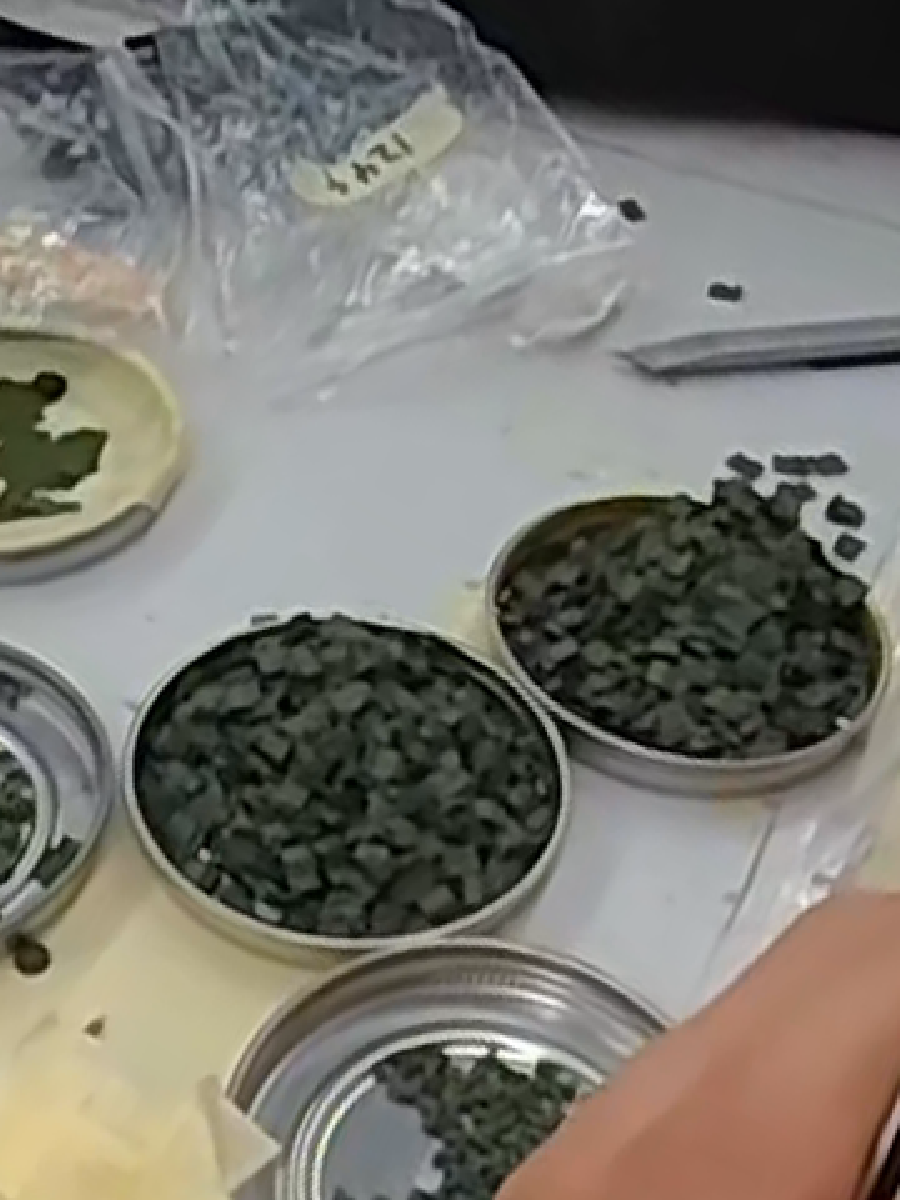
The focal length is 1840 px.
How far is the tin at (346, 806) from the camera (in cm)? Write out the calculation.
Endpoints: (125, 790), (570, 790)
Physical span ≈ 8.1 cm
Span in the image = 570 - 125 = 445 px
Distance = focal length * physical span / span in the image = 1840 * 8.1 / 445 = 33.5 cm
